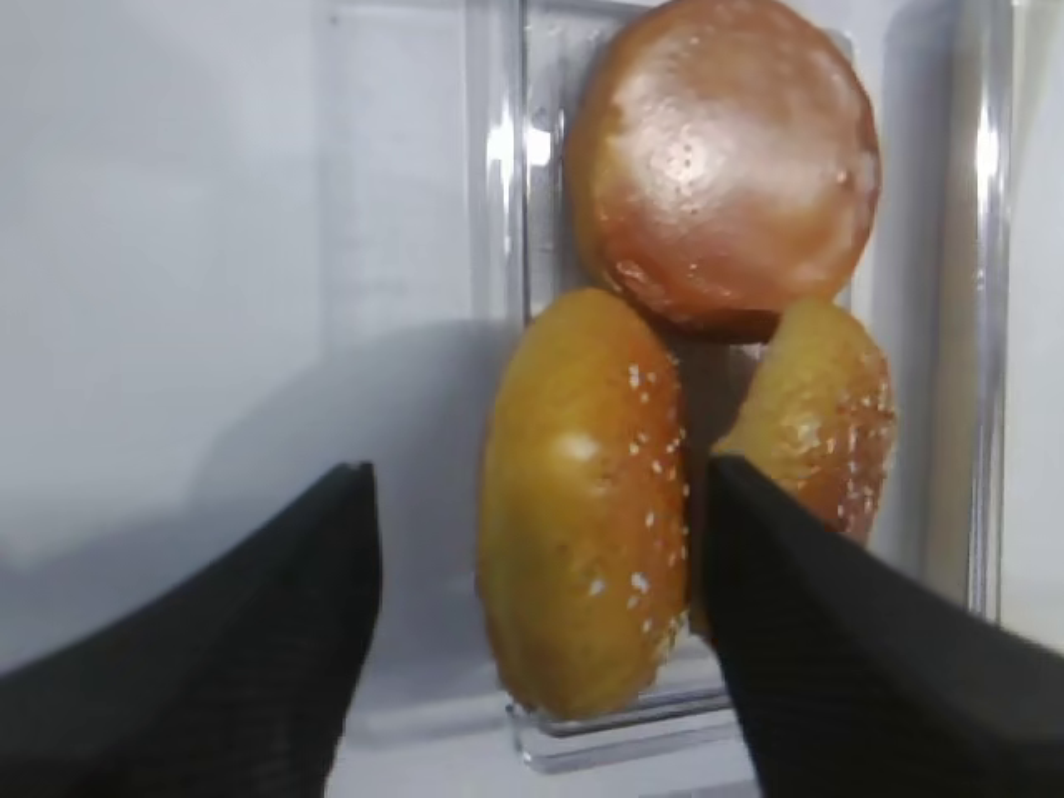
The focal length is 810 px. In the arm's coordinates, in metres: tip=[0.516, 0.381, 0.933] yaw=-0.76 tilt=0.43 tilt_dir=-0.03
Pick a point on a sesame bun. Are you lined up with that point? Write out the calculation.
Sesame bun: at (584, 497)
Spot straight below the gripper: (499, 511)
Error right in the image: about 0.014 m
Error up in the image: about 0.002 m
Image right, in the arm's axes = (cos(yaw), sin(yaw)) = (cos(-0.76), sin(-0.76)) = (0.725, -0.689)
Image up, in the arm's axes = (-sin(yaw), cos(yaw)) = (0.689, 0.725)
Move = error right * image right + error up * image up = 0.014 * (0.725, -0.689) + 0.002 * (0.689, 0.725) = (0.012, -0.008) m
New position = tip + move = (0.516, 0.381) + (0.012, -0.008) = (0.528, 0.373) m
Length of the move = sqrt(0.012^2 + (-0.008)^2) = 0.014 m
Lined up (within 0.02 m)? 0.014 < 0.02, so yes
